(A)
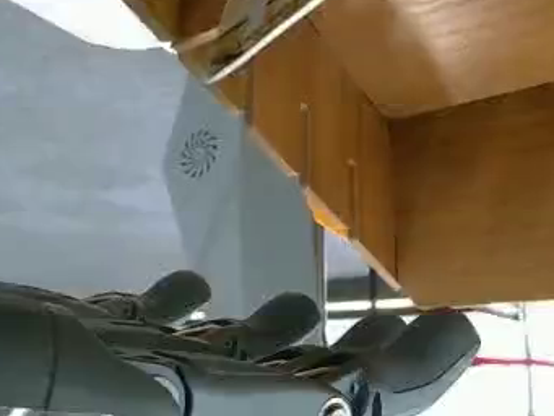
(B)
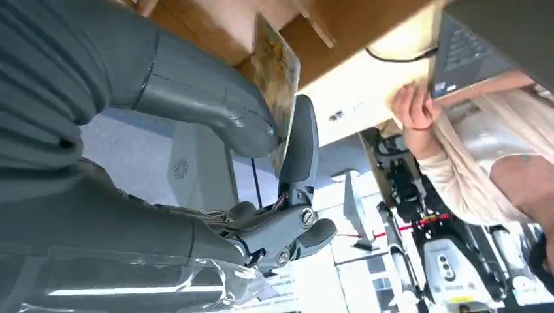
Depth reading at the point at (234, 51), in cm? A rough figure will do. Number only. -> 27
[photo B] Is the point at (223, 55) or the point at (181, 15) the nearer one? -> point at (181, 15)
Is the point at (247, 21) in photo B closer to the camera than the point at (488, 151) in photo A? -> no
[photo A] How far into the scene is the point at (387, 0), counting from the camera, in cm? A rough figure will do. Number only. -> 19
